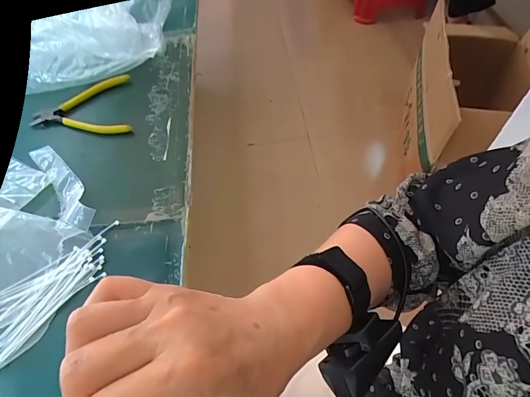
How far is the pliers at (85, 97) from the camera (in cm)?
51.9
